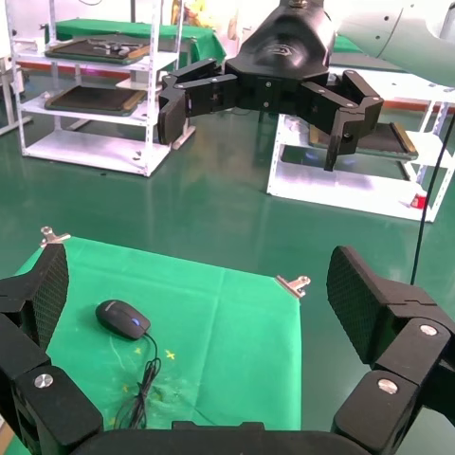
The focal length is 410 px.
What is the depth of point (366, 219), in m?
2.405
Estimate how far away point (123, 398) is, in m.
0.598
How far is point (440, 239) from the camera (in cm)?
217.0
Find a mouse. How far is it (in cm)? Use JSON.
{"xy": [119, 318], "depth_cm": 68.6}
